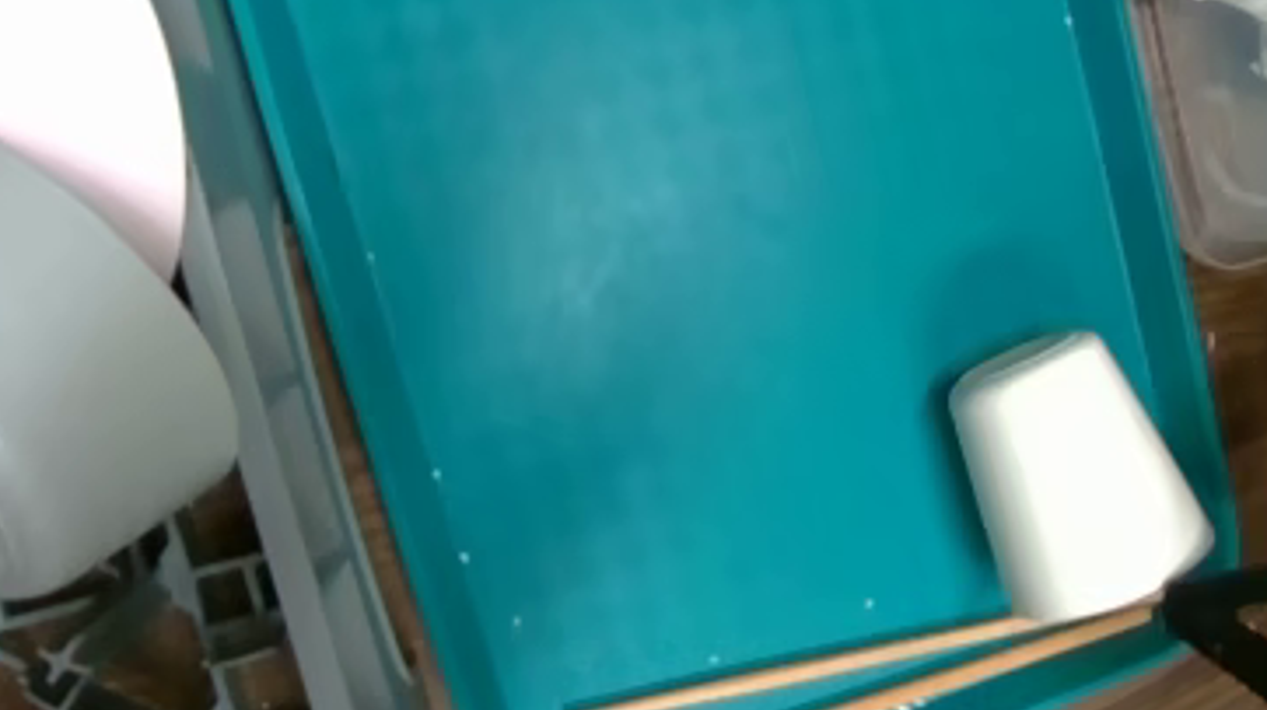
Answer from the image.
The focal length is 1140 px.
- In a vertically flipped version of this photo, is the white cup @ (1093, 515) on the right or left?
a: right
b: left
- a
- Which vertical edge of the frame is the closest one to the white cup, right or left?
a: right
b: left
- a
